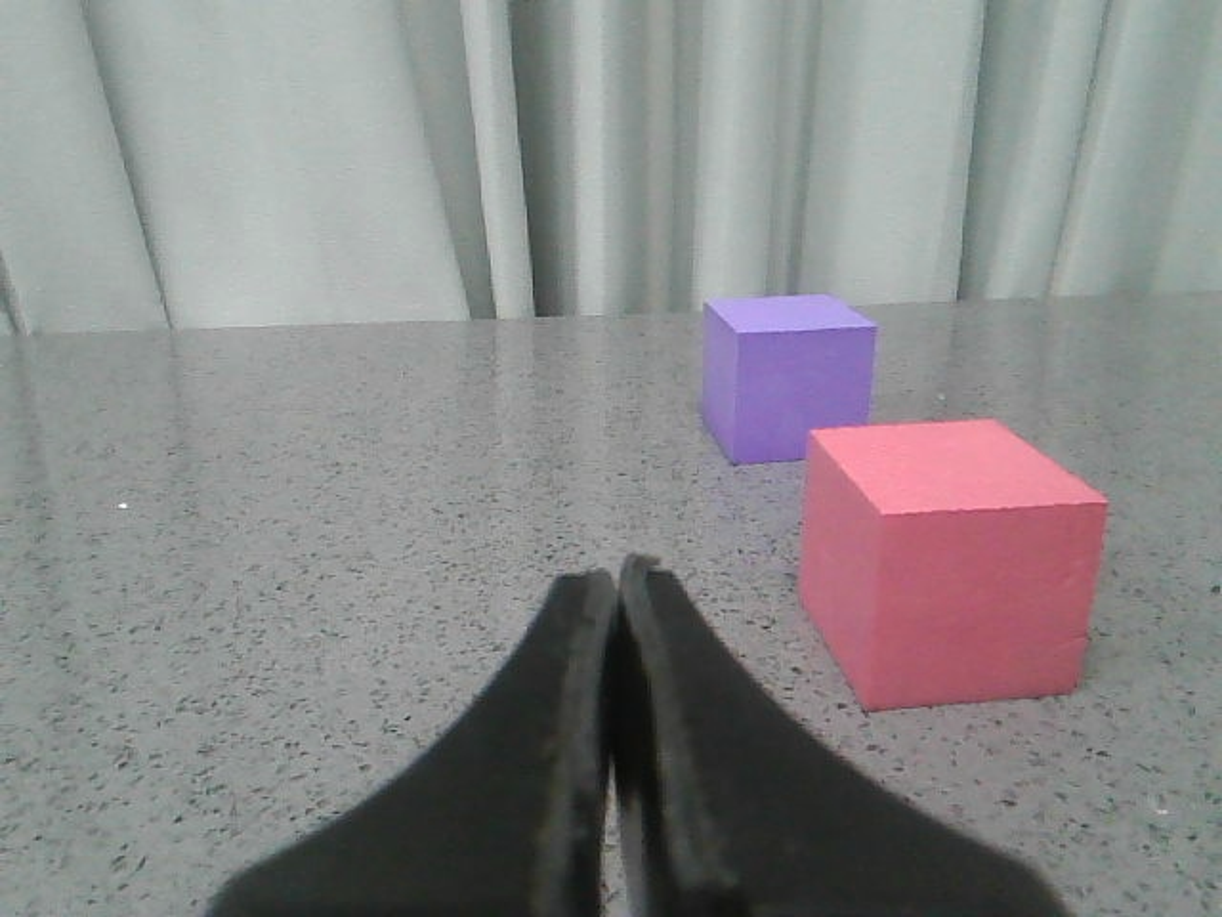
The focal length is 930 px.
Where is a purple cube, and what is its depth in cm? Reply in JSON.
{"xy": [787, 358], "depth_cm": 39.3}
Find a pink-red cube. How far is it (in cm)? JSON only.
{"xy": [951, 545], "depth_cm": 23.7}
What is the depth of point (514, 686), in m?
0.088
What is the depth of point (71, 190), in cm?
58.6
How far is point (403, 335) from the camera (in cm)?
61.1
